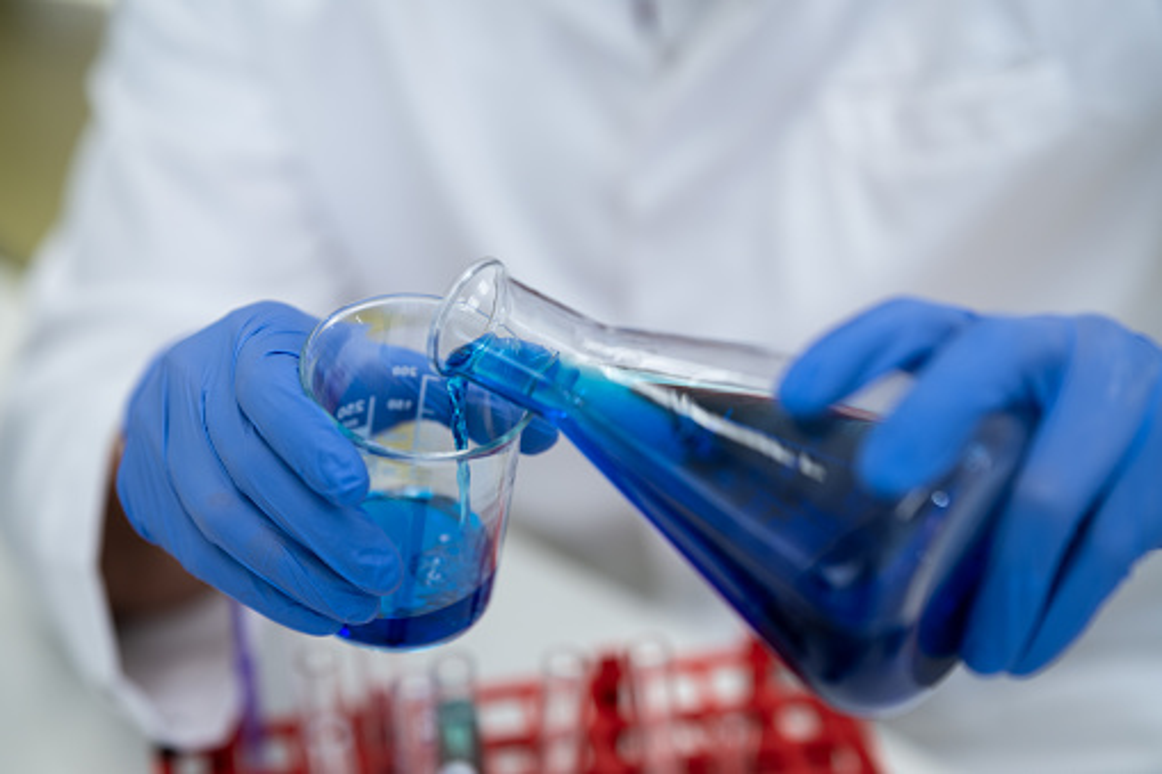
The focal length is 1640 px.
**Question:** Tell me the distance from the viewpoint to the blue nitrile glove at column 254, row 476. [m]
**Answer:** Approximately 0.463 metres.

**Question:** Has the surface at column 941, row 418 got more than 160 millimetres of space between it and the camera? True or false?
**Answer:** True.

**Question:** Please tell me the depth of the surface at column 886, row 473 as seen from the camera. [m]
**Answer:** Maybe 0.382 metres.

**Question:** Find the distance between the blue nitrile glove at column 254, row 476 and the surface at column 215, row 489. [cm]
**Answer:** About 1.7 centimetres.

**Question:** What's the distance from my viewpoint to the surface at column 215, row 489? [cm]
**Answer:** Approximately 47.3 centimetres.

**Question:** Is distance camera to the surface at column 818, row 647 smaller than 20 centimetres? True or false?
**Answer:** False.

